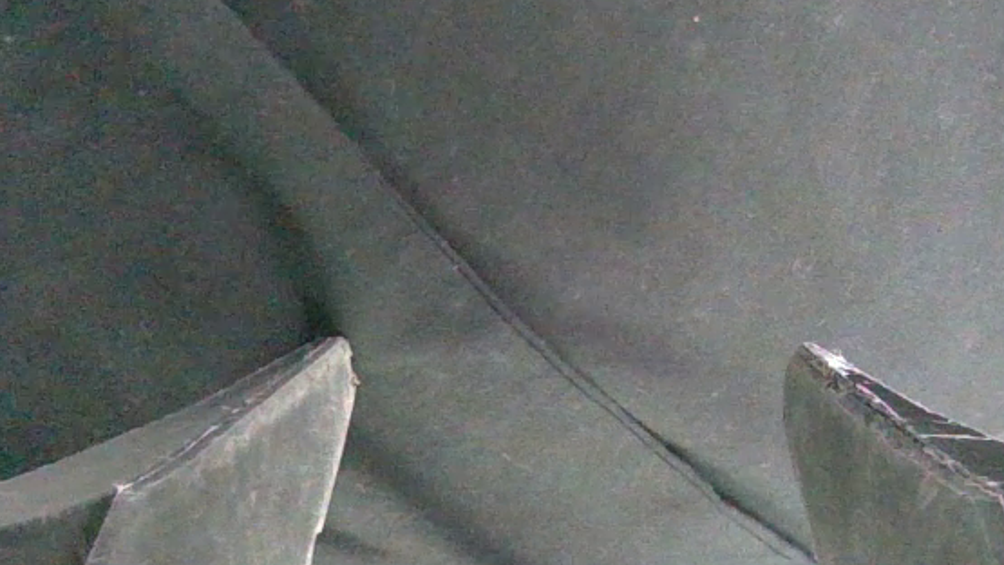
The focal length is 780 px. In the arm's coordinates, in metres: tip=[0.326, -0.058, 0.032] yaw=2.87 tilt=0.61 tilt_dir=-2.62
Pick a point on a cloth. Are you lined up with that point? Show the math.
Cloth: at (681, 100)
Going straight down, the gripper lands at: (516, 318)
Gap right in the picture ≈ 0.038 m
Gap up in the picture ≈ 0.042 m
Picture right, in the arm's axes = (cos(yaw), sin(yaw)) = (cos(2.87), sin(2.87)) = (-0.963, 0.268)
Picture up, in the arm's axes = (-sin(yaw), cos(yaw)) = (-0.268, -0.963)
Move = gap right × picture right + gap up × picture up = 0.038 × (-0.963, 0.268) + 0.042 × (-0.268, -0.963) = (-0.048, -0.030) m
Target = tip + move = (0.326, -0.058) + (-0.048, -0.030) = (0.278, -0.088) m
Length of the move = √((-0.048)² + (-0.030)²) = 0.057 m
Lined up (within 0.02 m)? 0.057 ≥ 0.02, so no
